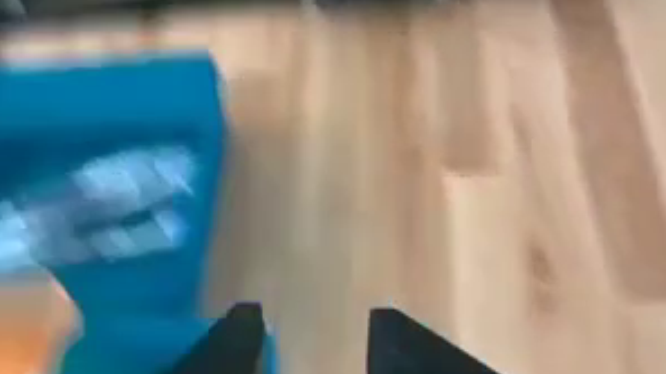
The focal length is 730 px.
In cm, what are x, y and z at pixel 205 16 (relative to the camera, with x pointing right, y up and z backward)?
(-11.4, 15.0, -64.1)

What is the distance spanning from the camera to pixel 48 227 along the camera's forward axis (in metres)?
0.507

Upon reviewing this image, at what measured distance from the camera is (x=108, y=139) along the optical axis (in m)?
0.559

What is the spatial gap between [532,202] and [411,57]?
16.0 cm

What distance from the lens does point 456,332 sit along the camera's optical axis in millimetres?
439

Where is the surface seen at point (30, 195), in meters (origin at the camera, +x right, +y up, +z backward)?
(-0.231, -0.006, -0.532)

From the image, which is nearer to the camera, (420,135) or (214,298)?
(214,298)

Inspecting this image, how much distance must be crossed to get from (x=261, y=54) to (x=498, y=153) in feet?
0.696

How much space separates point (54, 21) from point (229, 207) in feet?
0.952

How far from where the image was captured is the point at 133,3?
653mm

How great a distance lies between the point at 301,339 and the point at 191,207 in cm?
10.9

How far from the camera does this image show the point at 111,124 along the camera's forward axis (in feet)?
1.850

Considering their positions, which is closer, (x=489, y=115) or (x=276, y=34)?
(x=489, y=115)

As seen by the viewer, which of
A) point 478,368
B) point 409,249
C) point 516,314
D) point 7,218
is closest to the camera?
point 478,368

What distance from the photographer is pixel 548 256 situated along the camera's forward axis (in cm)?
46.4

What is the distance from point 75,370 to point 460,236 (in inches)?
9.94

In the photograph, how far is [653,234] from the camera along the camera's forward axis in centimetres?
46.5

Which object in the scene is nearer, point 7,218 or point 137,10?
point 7,218

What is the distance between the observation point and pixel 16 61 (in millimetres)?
637

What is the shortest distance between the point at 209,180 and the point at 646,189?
283 millimetres

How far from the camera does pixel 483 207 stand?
49.1 cm

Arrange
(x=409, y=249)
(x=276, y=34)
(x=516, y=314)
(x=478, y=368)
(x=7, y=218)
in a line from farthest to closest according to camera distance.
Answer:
(x=276, y=34)
(x=7, y=218)
(x=409, y=249)
(x=516, y=314)
(x=478, y=368)

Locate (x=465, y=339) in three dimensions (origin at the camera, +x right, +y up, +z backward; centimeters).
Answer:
(7.7, -9.1, -43.7)
